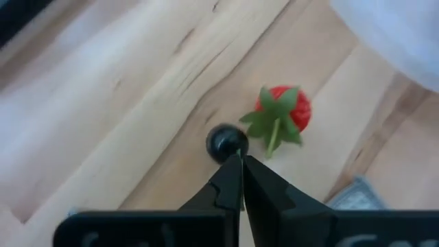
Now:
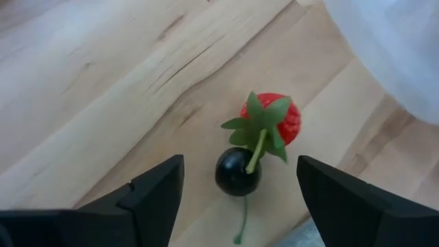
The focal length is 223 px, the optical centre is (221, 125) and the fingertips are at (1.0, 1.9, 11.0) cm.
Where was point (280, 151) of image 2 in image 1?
[295, 136]
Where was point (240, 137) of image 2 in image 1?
[256, 129]
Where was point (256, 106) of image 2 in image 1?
[268, 99]
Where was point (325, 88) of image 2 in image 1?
[334, 75]
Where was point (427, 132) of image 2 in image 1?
out of view
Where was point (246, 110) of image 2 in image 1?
[260, 104]
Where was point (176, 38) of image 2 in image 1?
[191, 49]
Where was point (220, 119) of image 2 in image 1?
[237, 115]
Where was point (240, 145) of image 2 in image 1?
[257, 136]
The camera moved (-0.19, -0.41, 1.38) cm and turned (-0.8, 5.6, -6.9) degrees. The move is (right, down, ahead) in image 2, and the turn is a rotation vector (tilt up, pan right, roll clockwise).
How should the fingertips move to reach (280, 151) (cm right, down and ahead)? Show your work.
In image 1: (295, 136)
Lens distortion: small
Without the rotation = (295, 136) rotated by (0.8, -5.6, 6.9) degrees = (270, 140)
Disparity in y = 140 - 151 = -11 px
Pixels from centre = 140 - 125 = 15 px
Depth = (focal length * move down - pixels from centre * move ahead) / disparity = (223 * (-0.41) - 15 * 1.38) / (-11) = (-91.43 - 20.7) / (-11) = -112.13 / (-11) = 10.2 cm
Right of the camera = (x - centre x) * depth / focal length = (280 - 221) * 10.2 / 223 = 2.7 cm
Down from the camera = (y - centre y) * depth / focal length = (151 - 125) * 10.2 / 223 = 1.2 cm
Offset = (right, down, depth) - fingertips = (2.7, 1.2, 10.2) - (1.0, 1.9, 11.0) = (1.7, -0.7, -0.8) cm
Between the fingers? yes
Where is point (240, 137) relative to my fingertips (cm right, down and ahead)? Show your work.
In image 1: (256, 129)
Lens distortion: small
Without the rotation = (256, 129) rotated by (0.8, -5.6, 6.9) degrees = (233, 129)
Disparity in y = 129 - 137 = -8 px, too small to triangulate
Estimated depth: about 12.2 cm
Right of the camera = (x - centre x) * depth / focal length = (240 - 221) * 12.2 / 223 = 1.0 cm
Down from the camera = (y - centre y) * depth / focal length = (137 - 125) * 12.2 / 223 = 0.7 cm
Offset = (right, down, depth) - fingertips = (1.0, 0.7, 12.2) - (1.0, 1.9, 11.0) = (0.0, -1.2, 1.2) cm
Between the fingers? no
